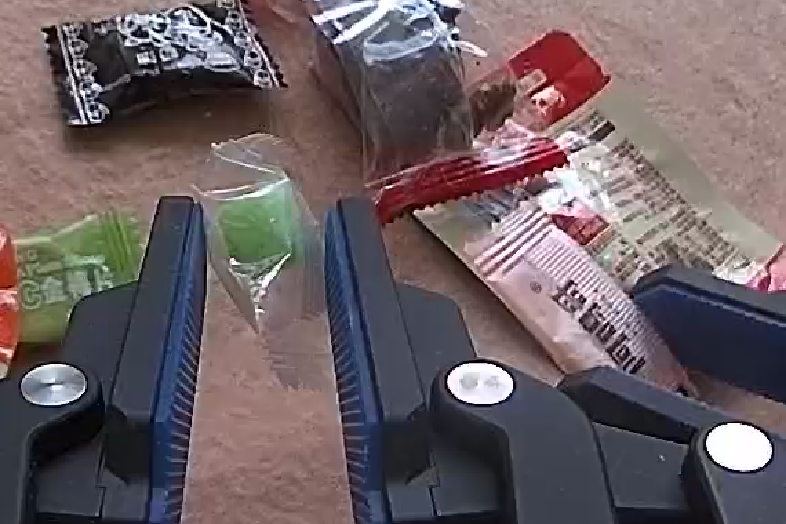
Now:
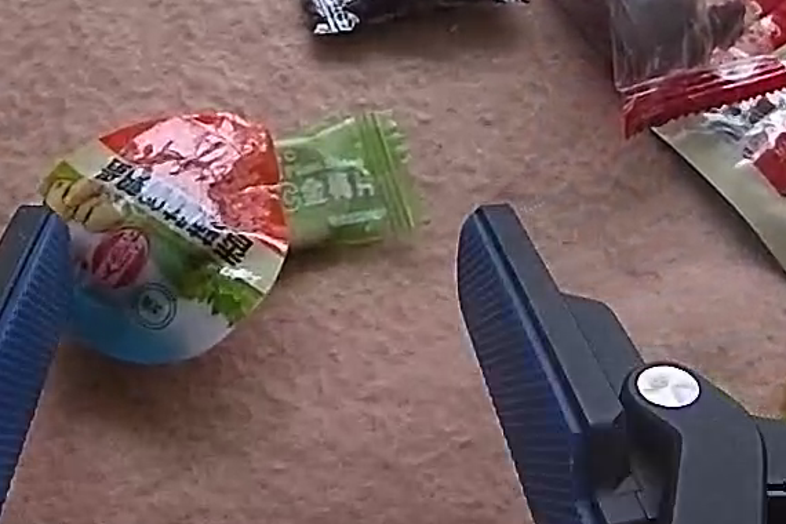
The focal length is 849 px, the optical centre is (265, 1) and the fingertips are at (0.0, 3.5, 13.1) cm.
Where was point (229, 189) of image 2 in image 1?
out of view
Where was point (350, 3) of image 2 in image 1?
[102, 94]
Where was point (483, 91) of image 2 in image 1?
[234, 180]
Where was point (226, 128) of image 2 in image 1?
out of view
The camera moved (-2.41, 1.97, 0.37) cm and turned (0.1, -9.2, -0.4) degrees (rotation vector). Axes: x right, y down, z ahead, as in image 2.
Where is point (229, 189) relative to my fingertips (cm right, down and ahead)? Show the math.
In image 1: out of view, so can't triangulate
Depth by eye ≈ 13.3 cm
Right of the camera = (x - centre x) × depth / focal length = (229 - 265) × 13.3 / 849 = -0.6 cm
Down from the camera = (y - centre y) × depth / focal length = (189 - 1) × 13.3 / 849 = 2.9 cm
Offset = (right, down, depth) - fingertips = (-0.6, 2.9, 13.3) - (0.0, 3.5, 13.1) = (-0.6, -0.6, 0.2) cm
Between the fingers? yes
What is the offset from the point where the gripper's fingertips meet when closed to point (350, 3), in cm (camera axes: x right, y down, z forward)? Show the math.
In image 1: (102, 94)
Lens distortion: small
Without the rotation = (102, 94) rotated by (-0.1, 9.2, 0.4) degrees = (240, 93)
Disparity in x = 240 - 350 = -110 px
Pixels from centre = 240 - 265 = -25 px
Depth = (focal length × move right - pixels from centre × move ahead) / disparity = (849 × (-2.41) - (-25) × 0.37) / (-110) = (-2046.09 - (-9.25)) / (-110) = -2036.84 / (-110) = 18.5 cm
Right of the camera = (x - centre x) × depth / focal length = (350 - 265) × 18.5 / 849 = 1.9 cm
Down from the camera = (y - centre y) × depth / focal length = (3 - 1) × 18.5 / 849 = 0.0 cm
Offset = (right, down, depth) - fingertips = (1.9, 0.0, 18.5) - (0.0, 3.5, 13.1) = (1.9, -3.5, 5.4) cm
Between the fingers? no
